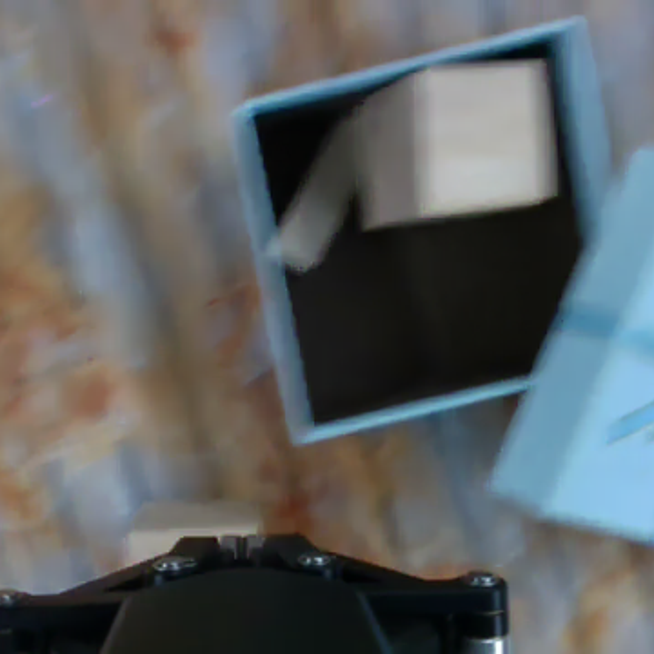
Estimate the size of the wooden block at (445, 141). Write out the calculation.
Actual size ≈ 8.6 cm
Edges: (357, 154), (551, 127)
Size in pixels = √((551 - 357)² + (154 - 127)²) = 196 px
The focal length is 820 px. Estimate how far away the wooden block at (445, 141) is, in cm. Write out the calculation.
Depth = focal length · actual size / size in pixels = 820 · 8.6 / 196 = 36.0 cm
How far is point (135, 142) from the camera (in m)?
0.423
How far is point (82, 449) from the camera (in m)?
0.433
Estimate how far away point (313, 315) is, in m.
0.421
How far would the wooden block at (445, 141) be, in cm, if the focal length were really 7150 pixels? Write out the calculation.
Depth = focal length · actual size / size in pixels = 7150 · 8.6 / 196 = 313.7 cm
